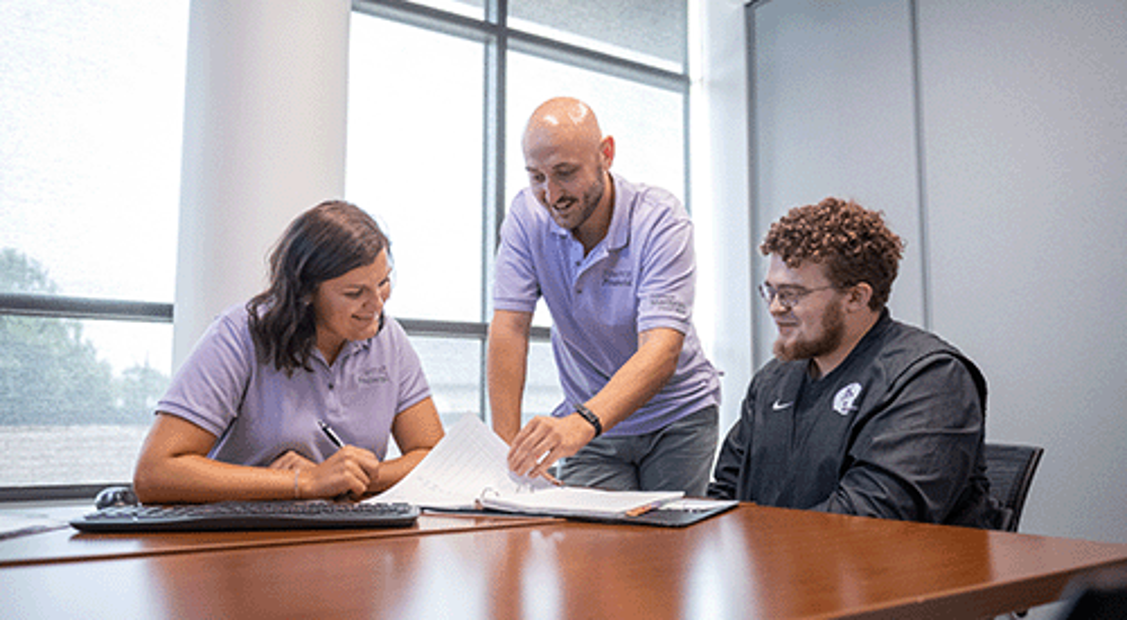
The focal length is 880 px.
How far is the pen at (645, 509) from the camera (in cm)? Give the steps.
Edges: (626, 515), (660, 503)
Physical size across the view: about 5.1 cm
Apparent size = sqrt((660 - 626)^2 + (515 - 503)^2) = 36 px
Depth = focal length * physical size / apparent size = 880 * 5.1 / 36 = 124.7 cm
